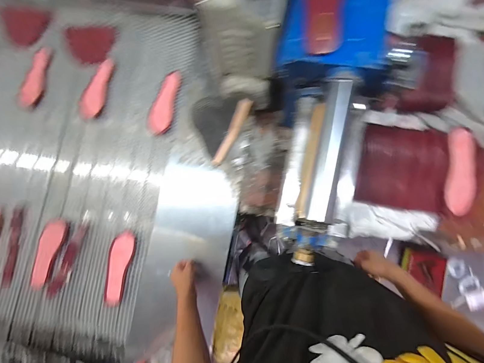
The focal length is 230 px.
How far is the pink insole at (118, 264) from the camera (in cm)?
74.8
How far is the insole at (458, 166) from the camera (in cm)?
59.0
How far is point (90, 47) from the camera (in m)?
0.804
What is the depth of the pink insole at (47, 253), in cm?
74.7
